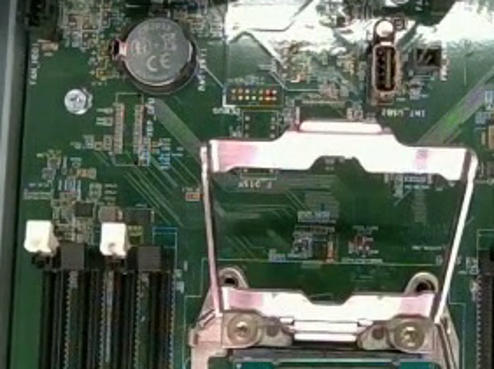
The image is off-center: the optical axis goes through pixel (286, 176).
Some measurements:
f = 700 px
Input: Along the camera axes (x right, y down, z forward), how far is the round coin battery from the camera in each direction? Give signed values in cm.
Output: (-3.7, -3.4, 20.0)
